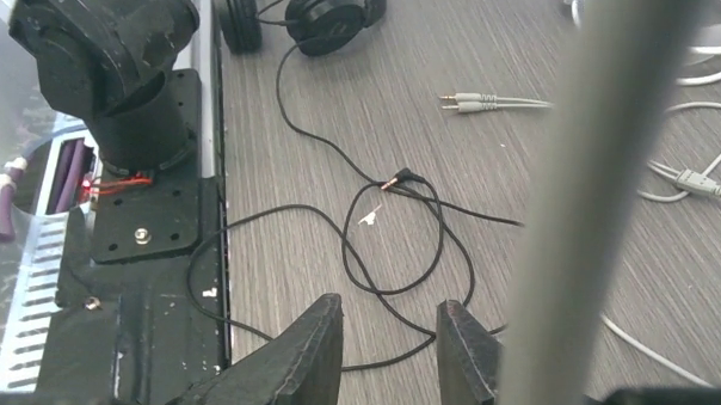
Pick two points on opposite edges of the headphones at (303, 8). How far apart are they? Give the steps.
Physical span ≈ 15.9 cm
Edges: (214, 8), (386, 8)
Span in pixels = 386 - 214 = 172 px
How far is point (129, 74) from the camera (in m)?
0.293
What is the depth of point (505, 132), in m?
0.421
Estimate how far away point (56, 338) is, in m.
0.306
